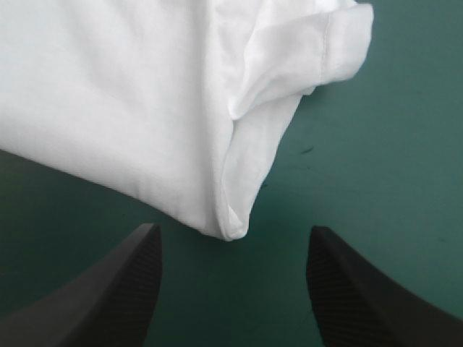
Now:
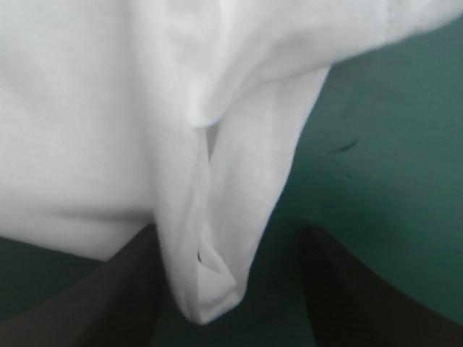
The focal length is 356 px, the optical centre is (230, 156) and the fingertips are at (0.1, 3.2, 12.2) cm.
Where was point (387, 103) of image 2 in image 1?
[330, 127]
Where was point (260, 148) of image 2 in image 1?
[258, 144]
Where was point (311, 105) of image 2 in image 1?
[287, 123]
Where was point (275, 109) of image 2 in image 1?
[268, 121]
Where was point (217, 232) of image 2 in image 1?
[231, 191]
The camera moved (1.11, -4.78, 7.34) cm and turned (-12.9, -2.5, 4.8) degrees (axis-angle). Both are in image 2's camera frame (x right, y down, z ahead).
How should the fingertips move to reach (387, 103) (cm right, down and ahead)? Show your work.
Match in image 1: (330, 127)
Lens distortion: small
With the camera's turn undone = (330, 127) rotated by (12.9, 2.5, -4.8) degrees = (346, 33)
Parallax in y = 33 - 103 = -70 px
Pixels from centre = 33 - 156 = -123 px
Depth = (focal length × move down - pixels from centre × move ahead) / parallax = (356 × (-4.78) - (-123) × 7.34) / (-70) = (-1701.68 - (-902.82)) / (-70) = -798.86 / (-70) = 11.4 cm
Right of the camera = (x - centre x) × depth / focal length = (387 - 230) × 11.4 / 356 = 5.0 cm
Down from the camera = (y - centre y) × depth / focal length = (103 - 156) × 11.4 / 356 = -1.7 cm
Offset = (right, down, depth) - fingertips = (5.0, -1.7, 11.4) - (0.1, 3.2, 12.2) = (4.9, -4.9, -0.8) cm
Between the fingers? no
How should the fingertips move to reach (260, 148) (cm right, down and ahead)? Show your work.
Match in image 1: (258, 144)
Lens distortion: small
With the camera's turn undone = (258, 144) rotated by (12.9, 2.5, -4.8) degrees = (270, 58)
Parallax in y = 58 - 148 = -90 px
Pixels from centre = 58 - 156 = -98 px
Depth = (focal length × move down - pixels from centre × move ahead) / parallax = (356 × (-4.78) - (-98) × 7.34) / (-90) = (-1701.68 - (-719.32)) / (-90) = -982.36 / (-90) = 10.9 cm
Right of the camera = (x - centre x) × depth / focal length = (260 - 230) × 10.9 / 356 = 0.9 cm
Down from the camera = (y - centre y) × depth / focal length = (148 - 156) × 10.9 / 356 = -0.2 cm
Offset = (right, down, depth) - fingertips = (0.9, -0.2, 10.9) - (0.1, 3.2, 12.2) = (0.8, -3.4, -1.3) cm
Between the fingers? no
